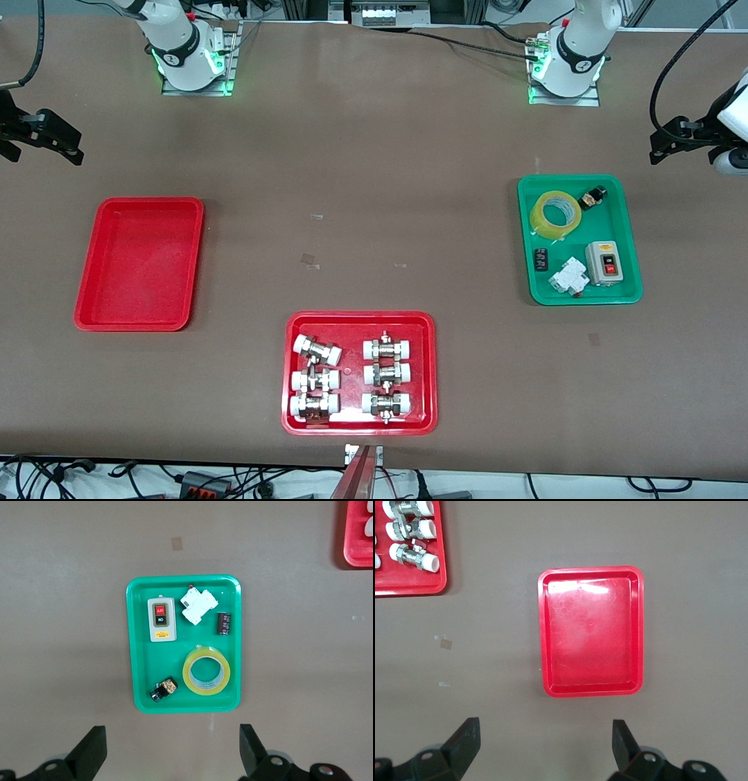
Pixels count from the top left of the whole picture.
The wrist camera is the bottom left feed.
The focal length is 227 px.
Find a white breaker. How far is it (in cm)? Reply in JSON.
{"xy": [196, 605], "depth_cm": 51.2}
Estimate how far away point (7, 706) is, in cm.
59.4
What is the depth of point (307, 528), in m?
0.51
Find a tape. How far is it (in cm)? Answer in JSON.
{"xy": [206, 672], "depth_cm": 57.4}
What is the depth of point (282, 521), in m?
0.51
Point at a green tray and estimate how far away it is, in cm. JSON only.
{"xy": [142, 670], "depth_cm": 56.5}
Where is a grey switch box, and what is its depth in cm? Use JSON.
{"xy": [162, 619], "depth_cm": 50.1}
